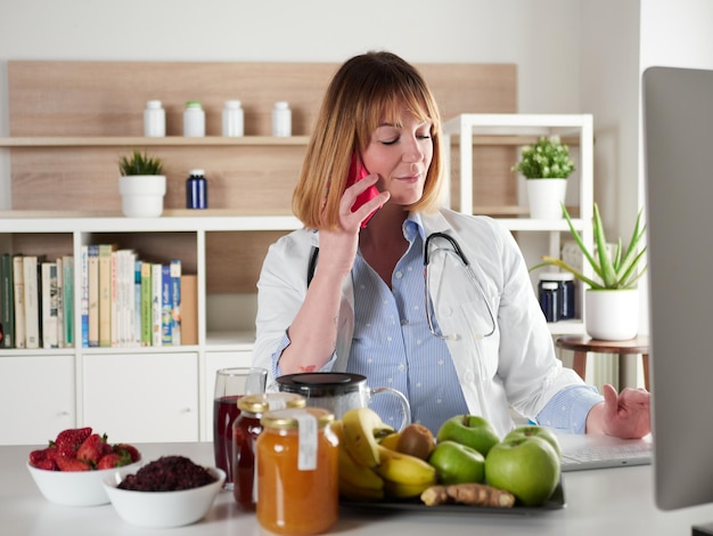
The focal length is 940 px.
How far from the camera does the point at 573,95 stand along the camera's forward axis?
3.70m

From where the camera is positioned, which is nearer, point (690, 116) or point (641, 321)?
point (690, 116)

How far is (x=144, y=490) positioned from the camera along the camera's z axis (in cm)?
116

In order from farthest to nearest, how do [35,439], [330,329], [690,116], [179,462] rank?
[35,439], [330,329], [179,462], [690,116]

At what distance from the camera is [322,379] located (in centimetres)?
134

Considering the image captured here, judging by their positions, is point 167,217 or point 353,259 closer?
point 353,259

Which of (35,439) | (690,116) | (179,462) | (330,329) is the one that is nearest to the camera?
(690,116)

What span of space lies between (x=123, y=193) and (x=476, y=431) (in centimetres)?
234

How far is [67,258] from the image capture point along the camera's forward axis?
3326mm

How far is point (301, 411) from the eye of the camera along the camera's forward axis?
3.70ft

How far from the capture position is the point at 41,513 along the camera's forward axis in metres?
1.24

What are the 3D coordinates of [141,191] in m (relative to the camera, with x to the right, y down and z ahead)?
(-0.76, -0.27, 3.31)

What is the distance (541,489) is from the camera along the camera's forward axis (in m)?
1.18

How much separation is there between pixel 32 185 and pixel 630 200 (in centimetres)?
221

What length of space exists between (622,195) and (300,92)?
1.27 meters

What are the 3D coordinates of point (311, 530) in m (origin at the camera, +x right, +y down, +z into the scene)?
(-0.05, 0.31, 1.12)

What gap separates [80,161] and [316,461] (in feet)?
8.95

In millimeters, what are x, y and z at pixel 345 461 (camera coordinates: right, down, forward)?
(-14, 250, 1216)

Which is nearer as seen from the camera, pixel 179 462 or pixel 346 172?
pixel 179 462

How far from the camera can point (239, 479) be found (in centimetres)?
123

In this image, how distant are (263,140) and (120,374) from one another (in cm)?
100

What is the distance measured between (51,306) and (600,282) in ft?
6.41

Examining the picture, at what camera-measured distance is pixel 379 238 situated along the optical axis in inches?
82.4
